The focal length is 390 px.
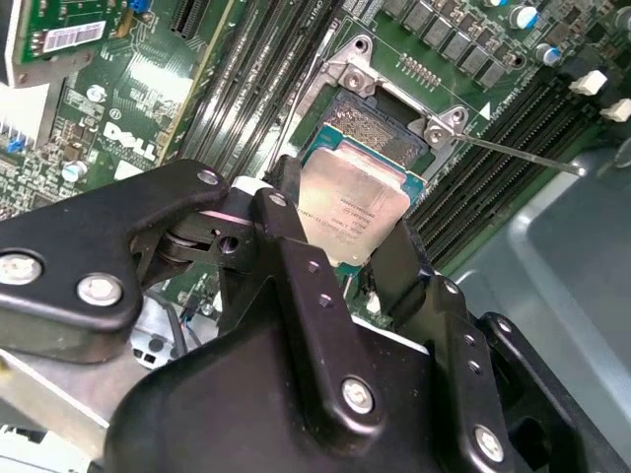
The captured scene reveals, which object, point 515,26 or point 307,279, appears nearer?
point 307,279

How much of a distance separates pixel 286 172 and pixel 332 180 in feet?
0.06

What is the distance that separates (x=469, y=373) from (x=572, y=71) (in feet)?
0.45

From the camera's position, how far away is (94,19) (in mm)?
132

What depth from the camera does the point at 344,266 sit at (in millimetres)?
165

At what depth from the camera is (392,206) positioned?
14.7cm

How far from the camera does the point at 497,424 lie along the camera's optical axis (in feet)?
0.24

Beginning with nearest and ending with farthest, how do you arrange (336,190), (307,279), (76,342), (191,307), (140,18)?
(76,342) → (307,279) → (336,190) → (140,18) → (191,307)

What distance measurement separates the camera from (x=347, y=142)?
14.1 cm

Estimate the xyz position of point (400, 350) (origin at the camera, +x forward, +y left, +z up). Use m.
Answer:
(0.088, -0.020, -0.026)

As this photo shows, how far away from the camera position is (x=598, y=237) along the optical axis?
167 mm

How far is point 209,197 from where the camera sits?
99mm

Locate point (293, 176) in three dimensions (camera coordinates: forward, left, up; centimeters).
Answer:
(13.3, 0.7, 2.0)

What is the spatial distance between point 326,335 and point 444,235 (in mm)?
164

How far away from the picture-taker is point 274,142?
0.629 ft

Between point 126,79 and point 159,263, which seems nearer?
point 159,263

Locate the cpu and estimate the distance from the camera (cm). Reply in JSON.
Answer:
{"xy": [350, 207], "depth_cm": 14.7}

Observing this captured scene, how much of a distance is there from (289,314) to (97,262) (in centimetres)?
3.5
